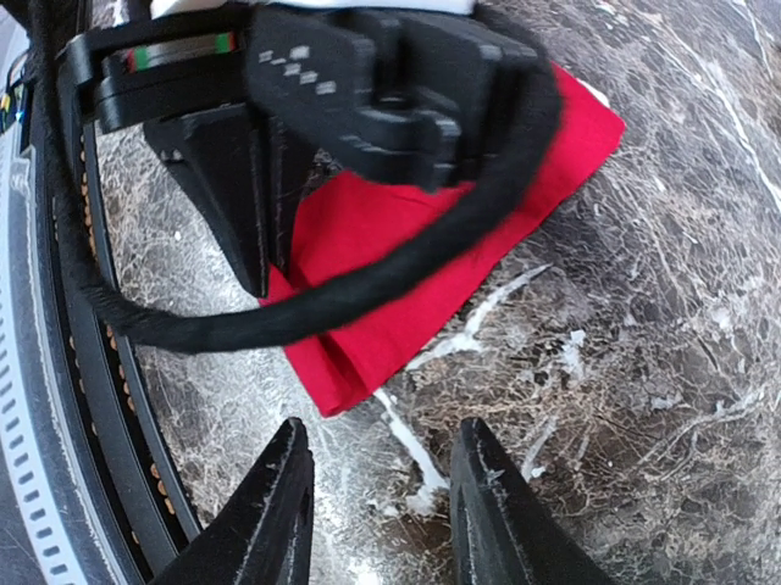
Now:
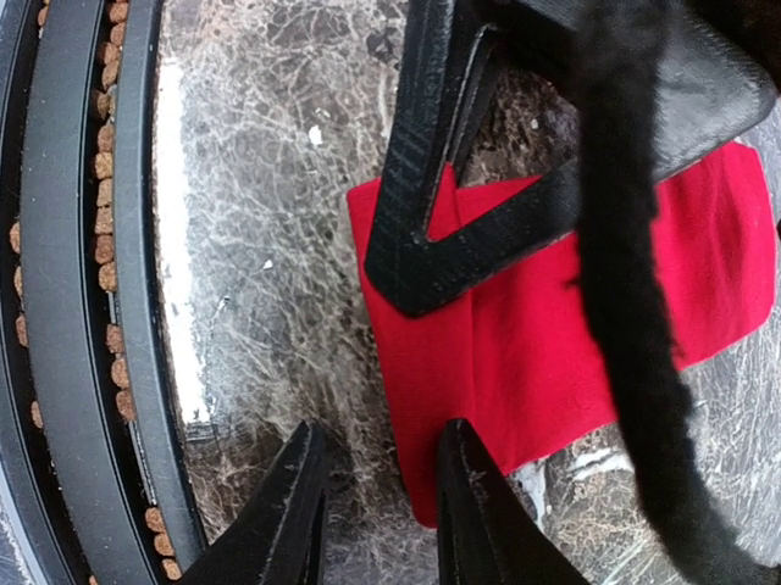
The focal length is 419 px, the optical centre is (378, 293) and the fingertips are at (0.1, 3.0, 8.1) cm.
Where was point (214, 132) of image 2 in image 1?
[138, 255]
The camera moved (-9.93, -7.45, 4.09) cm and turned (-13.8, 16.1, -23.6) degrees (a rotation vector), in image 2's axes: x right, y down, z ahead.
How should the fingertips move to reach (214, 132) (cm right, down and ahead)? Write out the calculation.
Same point in image 1: (138, 255)
Lens distortion: too large to triangulate
Depth by eye ≈ 9.3 cm
Right of the camera ≈ -4.0 cm
Down from the camera ≈ -4.0 cm
From the fingertips = (right, down, depth) − fingertips = (-4.0, -4.0, 9.3) − (0.1, 3.0, 8.1) = (-4.1, -7.0, 1.2) cm
Would the fingertips close on that exact spot? no
